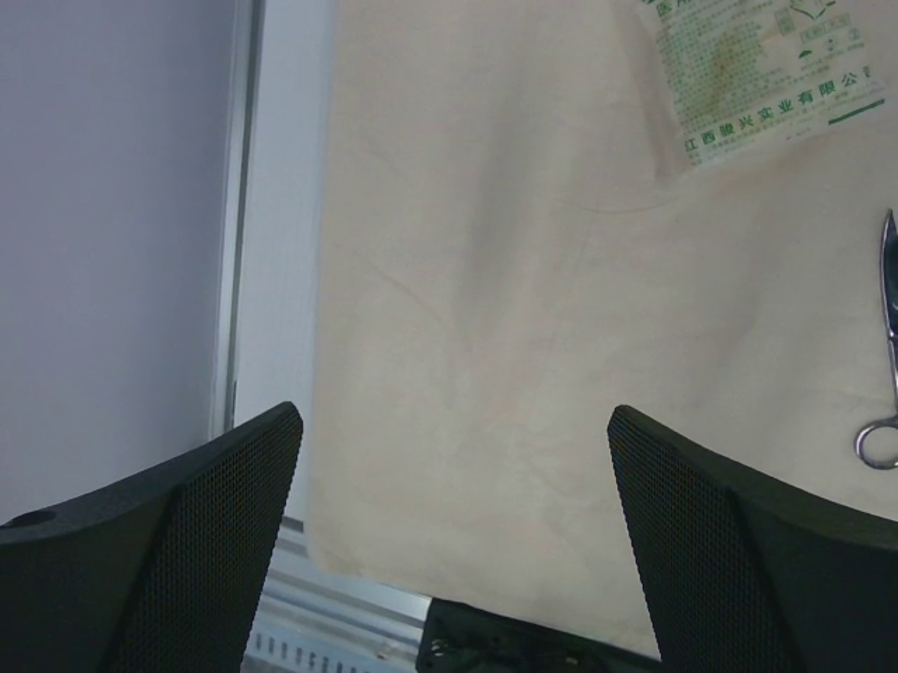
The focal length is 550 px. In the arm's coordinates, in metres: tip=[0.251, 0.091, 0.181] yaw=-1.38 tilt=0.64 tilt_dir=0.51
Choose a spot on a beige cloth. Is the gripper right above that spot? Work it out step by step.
Beige cloth: at (519, 283)
Where the gripper would land: (524, 303)
Gap right in the image ≈ -0.003 m
Gap up in the image ≈ 0.011 m
Image right, in the arm's axes = (cos(yaw), sin(yaw)) = (cos(-1.38), sin(-1.38)) = (0.190, -0.982)
Image up, in the arm's axes = (-sin(yaw), cos(yaw)) = (0.982, 0.190)
Move = gap right × image right + gap up × image up = -0.003 × (0.190, -0.982) + 0.011 × (0.982, 0.190) = (0.010, 0.005) m
Goal = tip + move = (0.251, 0.091) + (0.010, 0.005) = (0.261, 0.096) m
Length of the move = √(0.010² + 0.005²) = 0.011 m
Lined up (within 0.02 m)? 0.011 < 0.02, so yes
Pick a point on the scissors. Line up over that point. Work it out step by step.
Scissors: at (872, 461)
Where the gripper would land: (524, 303)
Gap right in the image ≈ 0.187 m
Gap up in the image ≈ -0.078 m
Image right, in the arm's axes = (cos(yaw), sin(yaw)) = (cos(-1.38), sin(-1.38)) = (0.190, -0.982)
Image up, in the arm's axes = (-sin(yaw), cos(yaw)) = (0.982, 0.190)
Move = gap right × image right + gap up × image up = 0.187 × (0.190, -0.982) + (-0.078) × (0.982, 0.190) = (-0.041, -0.198) m
Goal = tip + move = (0.251, 0.091) + (-0.041, -0.198) = (0.210, -0.107) m
Length of the move = √((-0.041)² + (-0.198)²) = 0.202 m
Lined up already (within 0.02 m)? 0.202 ≥ 0.02, so no
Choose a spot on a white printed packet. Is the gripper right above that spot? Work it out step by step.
White printed packet: at (755, 70)
Where the gripper would land: (524, 303)
Gap right in the image ≈ 0.098 m
Gap up in the image ≈ 0.109 m
Image right, in the arm's axes = (cos(yaw), sin(yaw)) = (cos(-1.38), sin(-1.38)) = (0.190, -0.982)
Image up, in the arm's axes = (-sin(yaw), cos(yaw)) = (0.982, 0.190)
Move = gap right × image right + gap up × image up = 0.098 × (0.190, -0.982) + 0.109 × (0.982, 0.190) = (0.126, -0.076) m
Goal = tip + move = (0.251, 0.091) + (0.126, -0.076) = (0.377, 0.015) m
Length of the move = √(0.126² + (-0.076)²) = 0.147 m
Lined up (within 0.02 m)? 0.147 ≥ 0.02, so no
